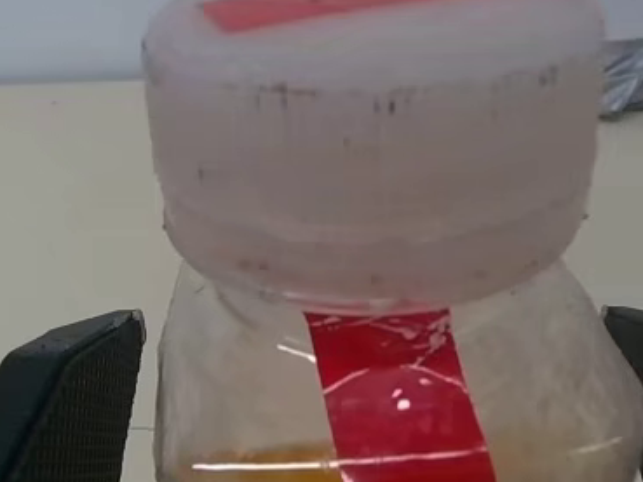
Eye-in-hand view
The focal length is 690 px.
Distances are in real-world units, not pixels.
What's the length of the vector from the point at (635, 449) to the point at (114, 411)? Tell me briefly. They're about 6.4 centimetres apart.
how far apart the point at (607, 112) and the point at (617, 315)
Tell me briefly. Around 39.9 centimetres.
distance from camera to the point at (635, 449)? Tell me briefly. 8.1 centimetres, roughly.
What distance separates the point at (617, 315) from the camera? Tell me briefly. Close to 8.9 centimetres.
